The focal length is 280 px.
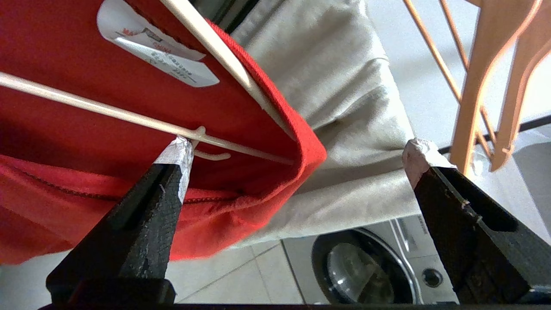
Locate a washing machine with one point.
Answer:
[366, 266]

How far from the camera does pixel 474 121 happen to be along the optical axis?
0.257 m
